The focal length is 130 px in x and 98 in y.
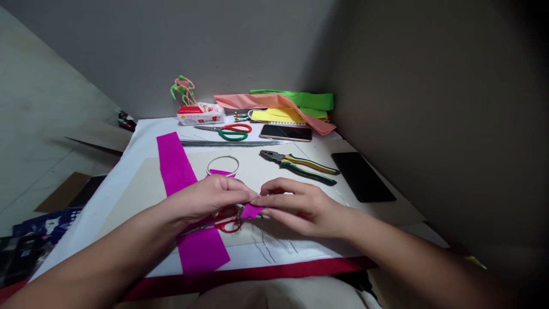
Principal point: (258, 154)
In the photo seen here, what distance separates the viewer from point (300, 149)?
38.6cm

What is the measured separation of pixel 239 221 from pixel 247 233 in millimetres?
30

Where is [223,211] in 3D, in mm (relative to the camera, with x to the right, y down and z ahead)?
(-68, 148, 262)

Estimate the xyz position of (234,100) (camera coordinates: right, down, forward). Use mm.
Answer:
(-91, -274, 512)

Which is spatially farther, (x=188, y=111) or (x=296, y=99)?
(x=296, y=99)

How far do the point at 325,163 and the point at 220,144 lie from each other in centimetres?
31.5

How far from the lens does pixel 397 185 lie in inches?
11.57

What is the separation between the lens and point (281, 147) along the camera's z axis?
40.0cm

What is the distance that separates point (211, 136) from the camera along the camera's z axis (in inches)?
18.12

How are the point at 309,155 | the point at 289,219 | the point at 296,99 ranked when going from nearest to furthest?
the point at 289,219 → the point at 309,155 → the point at 296,99

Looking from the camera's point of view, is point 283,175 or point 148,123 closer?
point 283,175

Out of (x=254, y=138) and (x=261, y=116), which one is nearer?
(x=254, y=138)

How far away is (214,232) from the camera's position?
0.241 metres

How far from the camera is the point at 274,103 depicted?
52.1 centimetres

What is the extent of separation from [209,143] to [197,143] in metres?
0.042

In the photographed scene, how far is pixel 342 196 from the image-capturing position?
0.932 ft

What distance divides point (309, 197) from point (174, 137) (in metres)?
0.492

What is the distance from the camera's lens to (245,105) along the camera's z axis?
0.532 m

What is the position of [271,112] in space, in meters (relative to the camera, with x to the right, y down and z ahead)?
(0.050, -0.214, 0.516)

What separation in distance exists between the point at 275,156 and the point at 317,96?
34.1 centimetres

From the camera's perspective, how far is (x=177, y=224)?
0.530 feet

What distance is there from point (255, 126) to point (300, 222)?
41.2 cm

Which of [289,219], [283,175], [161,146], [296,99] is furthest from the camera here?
[296,99]
